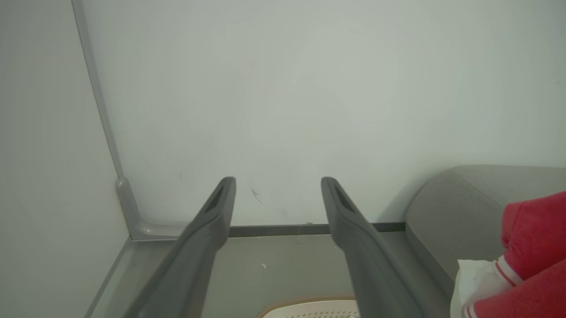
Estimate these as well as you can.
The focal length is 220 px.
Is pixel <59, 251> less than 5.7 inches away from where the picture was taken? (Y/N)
N.
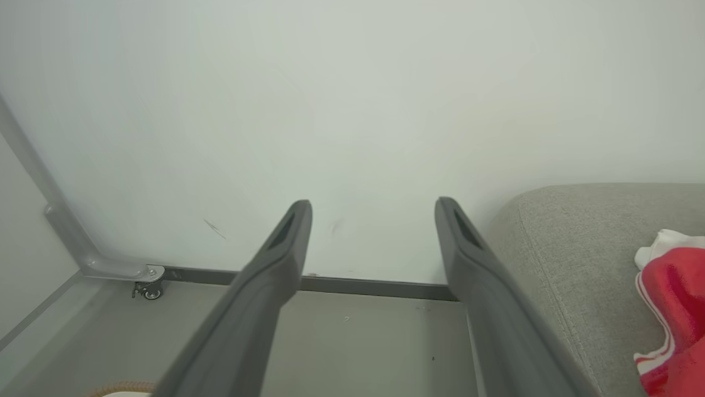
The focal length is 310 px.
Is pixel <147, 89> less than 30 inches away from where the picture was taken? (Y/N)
Y.
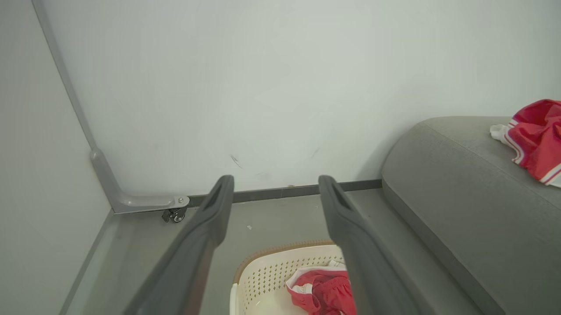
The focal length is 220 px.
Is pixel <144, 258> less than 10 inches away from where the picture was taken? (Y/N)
N.
